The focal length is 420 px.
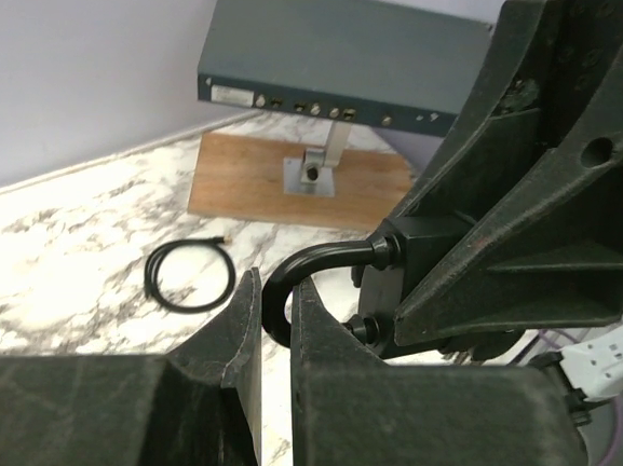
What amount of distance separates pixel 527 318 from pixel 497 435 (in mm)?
131

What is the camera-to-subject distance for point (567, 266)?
0.450 ft

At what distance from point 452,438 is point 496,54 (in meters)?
0.17

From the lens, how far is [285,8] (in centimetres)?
62.3

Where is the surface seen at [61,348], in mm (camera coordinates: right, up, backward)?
(-339, -157, -562)

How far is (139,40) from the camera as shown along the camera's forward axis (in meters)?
0.68

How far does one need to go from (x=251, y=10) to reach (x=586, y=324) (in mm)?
601

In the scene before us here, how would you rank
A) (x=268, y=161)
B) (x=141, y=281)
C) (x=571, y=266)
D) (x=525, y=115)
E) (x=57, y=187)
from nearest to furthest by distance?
(x=571, y=266), (x=525, y=115), (x=141, y=281), (x=57, y=187), (x=268, y=161)

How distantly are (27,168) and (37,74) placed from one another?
0.18 meters

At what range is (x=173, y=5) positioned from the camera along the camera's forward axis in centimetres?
67.1

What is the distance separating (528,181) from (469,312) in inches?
1.83

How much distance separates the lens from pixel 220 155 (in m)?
0.84

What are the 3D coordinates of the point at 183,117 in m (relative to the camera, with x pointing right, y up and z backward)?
(-0.261, 0.235, -0.849)

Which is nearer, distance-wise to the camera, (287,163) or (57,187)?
(57,187)

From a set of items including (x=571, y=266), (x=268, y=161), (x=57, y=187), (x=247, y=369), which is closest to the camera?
(x=247, y=369)

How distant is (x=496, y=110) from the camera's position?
0.509 ft

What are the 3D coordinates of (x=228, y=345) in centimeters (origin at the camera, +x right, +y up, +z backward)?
(-1.7, -2.3, -8.5)

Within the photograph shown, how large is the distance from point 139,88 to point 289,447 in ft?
2.07

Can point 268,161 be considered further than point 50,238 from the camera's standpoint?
Yes

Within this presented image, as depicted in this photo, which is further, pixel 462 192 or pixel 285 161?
pixel 285 161

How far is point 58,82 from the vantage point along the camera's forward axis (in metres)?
0.64

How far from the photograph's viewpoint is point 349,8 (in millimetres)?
663

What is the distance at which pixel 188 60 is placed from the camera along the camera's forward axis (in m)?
0.76
